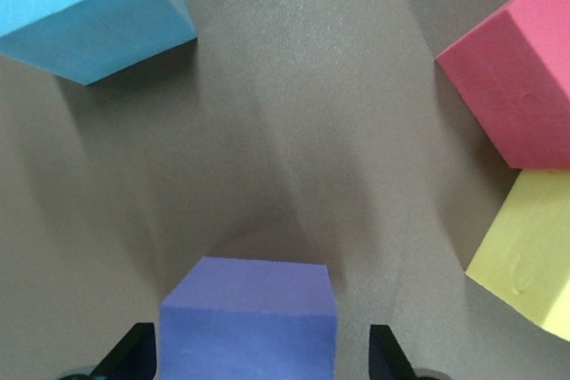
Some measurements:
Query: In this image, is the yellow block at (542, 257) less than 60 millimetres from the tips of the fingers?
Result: no
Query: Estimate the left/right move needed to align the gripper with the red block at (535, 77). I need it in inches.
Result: right by 3.5 inches
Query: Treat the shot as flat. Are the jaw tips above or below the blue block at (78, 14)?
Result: below
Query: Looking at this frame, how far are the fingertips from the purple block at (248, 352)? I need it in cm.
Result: 4.1 centimetres
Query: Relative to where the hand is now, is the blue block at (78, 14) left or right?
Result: left
